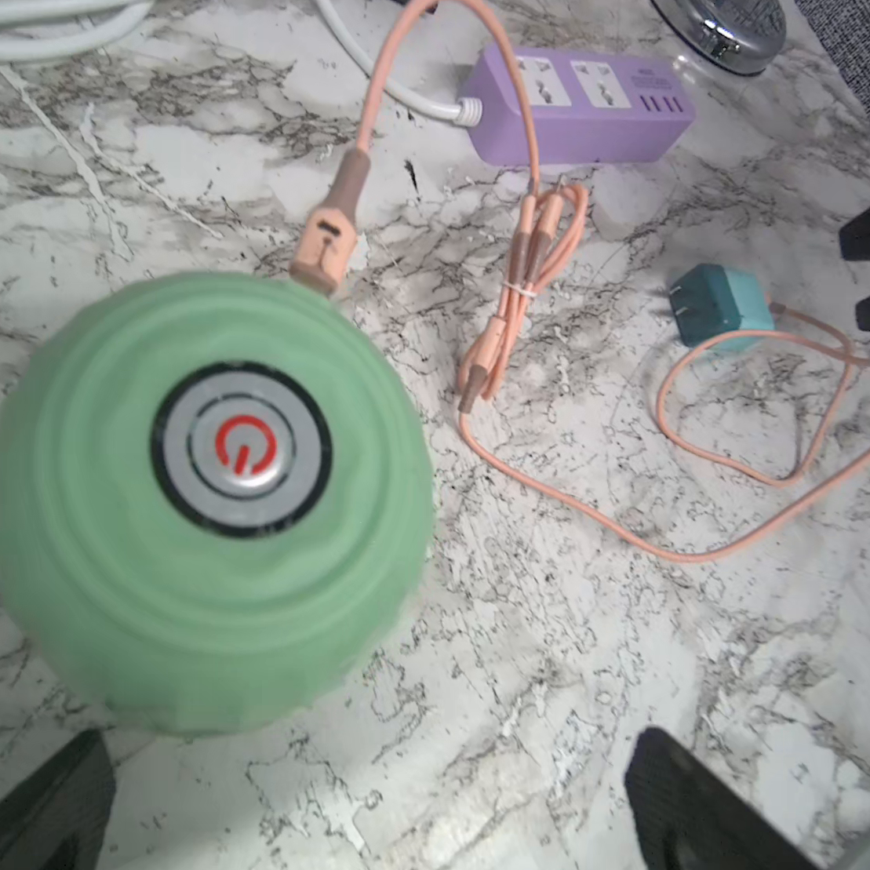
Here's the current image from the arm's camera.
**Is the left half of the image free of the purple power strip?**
Yes.

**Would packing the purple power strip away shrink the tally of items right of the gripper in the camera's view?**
Yes.

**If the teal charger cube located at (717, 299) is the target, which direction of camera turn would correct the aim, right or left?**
Right.

